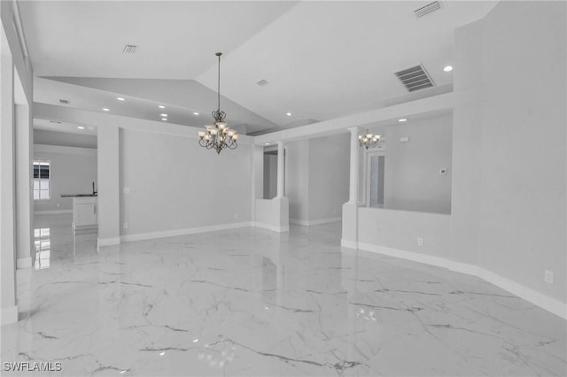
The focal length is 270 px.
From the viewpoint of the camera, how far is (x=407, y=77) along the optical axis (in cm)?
529

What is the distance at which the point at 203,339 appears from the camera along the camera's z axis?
2246 millimetres

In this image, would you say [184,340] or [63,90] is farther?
[63,90]

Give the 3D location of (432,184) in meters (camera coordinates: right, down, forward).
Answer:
(3.07, -0.08, 5.64)

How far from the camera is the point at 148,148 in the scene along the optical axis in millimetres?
6137

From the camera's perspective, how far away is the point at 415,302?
297 cm

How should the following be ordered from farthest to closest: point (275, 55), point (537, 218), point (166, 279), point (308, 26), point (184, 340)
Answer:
point (275, 55) → point (308, 26) → point (166, 279) → point (537, 218) → point (184, 340)

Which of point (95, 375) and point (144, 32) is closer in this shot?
point (95, 375)

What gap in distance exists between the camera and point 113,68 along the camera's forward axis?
16.8 ft

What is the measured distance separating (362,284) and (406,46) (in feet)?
12.5

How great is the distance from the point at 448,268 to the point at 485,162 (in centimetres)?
163

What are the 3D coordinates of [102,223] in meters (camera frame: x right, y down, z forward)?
(-3.62, 0.70, 5.48)

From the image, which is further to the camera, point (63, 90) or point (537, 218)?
point (63, 90)

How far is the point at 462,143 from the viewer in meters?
3.90

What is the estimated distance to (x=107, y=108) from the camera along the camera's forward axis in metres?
6.81

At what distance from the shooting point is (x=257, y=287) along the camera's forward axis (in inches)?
133

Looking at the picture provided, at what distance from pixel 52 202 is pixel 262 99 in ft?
31.3

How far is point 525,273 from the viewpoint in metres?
3.10

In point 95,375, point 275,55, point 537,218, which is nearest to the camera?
point 95,375

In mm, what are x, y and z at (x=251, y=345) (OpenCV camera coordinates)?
(-255, 1241, 2164)

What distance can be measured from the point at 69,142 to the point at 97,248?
302 inches

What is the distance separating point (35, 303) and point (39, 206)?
10.0m

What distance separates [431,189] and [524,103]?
2.75 metres
